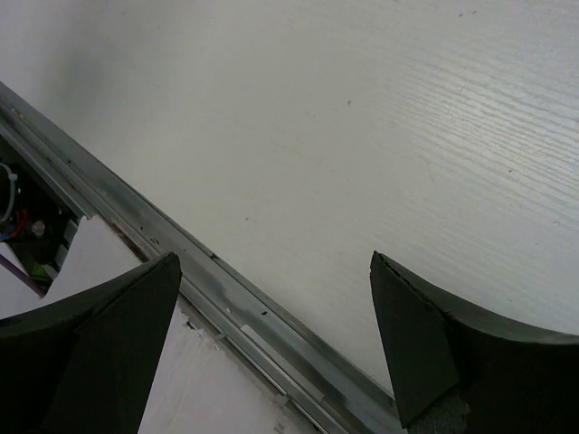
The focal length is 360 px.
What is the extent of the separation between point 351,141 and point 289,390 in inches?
6.45

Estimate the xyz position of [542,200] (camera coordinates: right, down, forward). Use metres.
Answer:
(0.119, -0.010, 0.164)

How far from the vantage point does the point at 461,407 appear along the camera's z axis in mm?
72

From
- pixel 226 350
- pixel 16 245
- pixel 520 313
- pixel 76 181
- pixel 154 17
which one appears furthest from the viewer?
pixel 16 245

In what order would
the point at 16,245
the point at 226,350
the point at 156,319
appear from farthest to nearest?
1. the point at 16,245
2. the point at 226,350
3. the point at 156,319

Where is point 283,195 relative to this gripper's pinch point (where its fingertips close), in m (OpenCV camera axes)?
(0.002, -0.034, 0.085)

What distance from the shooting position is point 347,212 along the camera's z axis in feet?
0.696

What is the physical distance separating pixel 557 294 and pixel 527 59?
11.3cm

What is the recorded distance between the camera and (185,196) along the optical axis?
0.919 ft

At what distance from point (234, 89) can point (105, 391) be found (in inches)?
8.67

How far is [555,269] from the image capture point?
0.529 ft

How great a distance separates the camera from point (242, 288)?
0.825ft

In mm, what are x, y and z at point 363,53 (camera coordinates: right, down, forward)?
(44, -101, 211)

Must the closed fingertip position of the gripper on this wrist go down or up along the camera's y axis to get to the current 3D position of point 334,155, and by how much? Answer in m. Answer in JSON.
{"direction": "up", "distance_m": 0.058}

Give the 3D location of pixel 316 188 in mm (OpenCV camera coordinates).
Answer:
(17, -21, 223)

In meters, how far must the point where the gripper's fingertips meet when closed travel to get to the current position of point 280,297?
0.091

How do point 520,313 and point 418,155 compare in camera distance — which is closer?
point 520,313

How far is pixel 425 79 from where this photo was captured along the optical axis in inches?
7.59

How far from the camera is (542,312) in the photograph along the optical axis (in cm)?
16.3

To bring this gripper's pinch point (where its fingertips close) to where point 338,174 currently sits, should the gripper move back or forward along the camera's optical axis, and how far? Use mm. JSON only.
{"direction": "forward", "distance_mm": 67}

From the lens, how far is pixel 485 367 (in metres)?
0.063

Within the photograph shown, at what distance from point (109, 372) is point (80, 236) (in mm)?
297

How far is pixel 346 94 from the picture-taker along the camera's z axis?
0.216 m

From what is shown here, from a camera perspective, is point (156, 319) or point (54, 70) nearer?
point (156, 319)

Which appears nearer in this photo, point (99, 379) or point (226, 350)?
point (99, 379)

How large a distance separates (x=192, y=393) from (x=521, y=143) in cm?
26.5

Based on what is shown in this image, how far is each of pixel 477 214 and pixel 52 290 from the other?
0.392 metres
